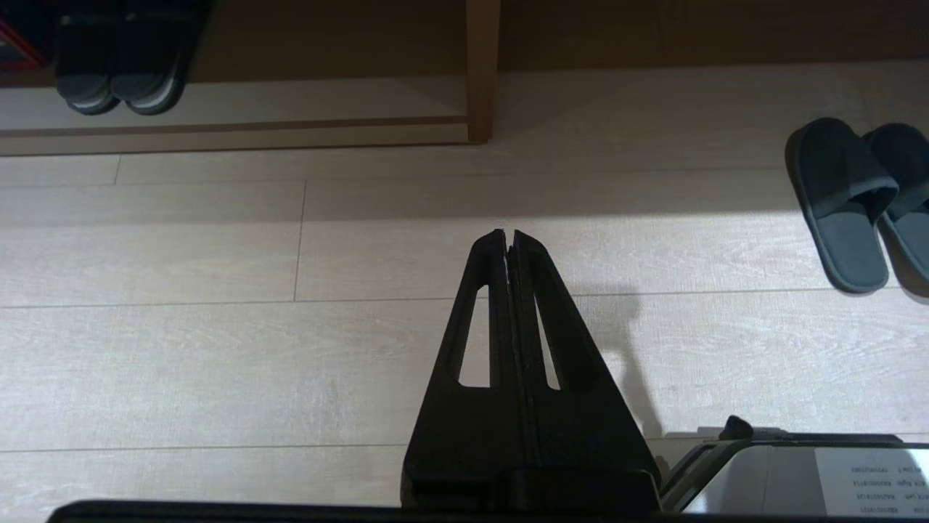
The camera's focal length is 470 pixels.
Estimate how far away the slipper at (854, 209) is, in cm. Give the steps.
Actual size: about 26.1 cm
Endpoints: (820, 119), (883, 285)
Size in pixels = sqrt((883 - 820)^2 + (285 - 119)^2) = 178 px
Depth = focal length * actual size / size in pixels = 470 * 26.1 / 178 = 68.9 cm
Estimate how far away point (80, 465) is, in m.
0.620
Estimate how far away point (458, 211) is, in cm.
71.8
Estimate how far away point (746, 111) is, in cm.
75.6
